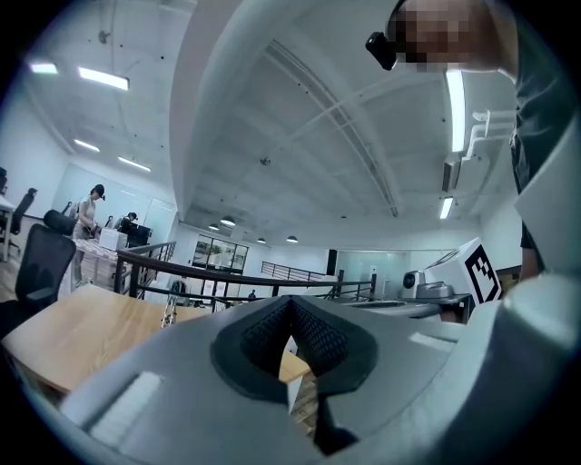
The depth of point x=301, y=139 is 2.54 m.
Seen from the camera, of point x=333, y=256 and point x=236, y=180 the further one is point x=333, y=256.
The range from the camera to point x=323, y=223 is 6.30 m.
Between point x=301, y=139 and point x=323, y=223, the distance is 4.31 m.
The real-world distance between point x=333, y=256 and point x=415, y=206 is approximately 4.31 m.
Point x=415, y=206 has a depth from the camera of 3.66 m.
Point x=228, y=152 has a depth from the camera of 3.13 m.
From the viewpoint of this photo, point x=315, y=265 is 6.53 m away.
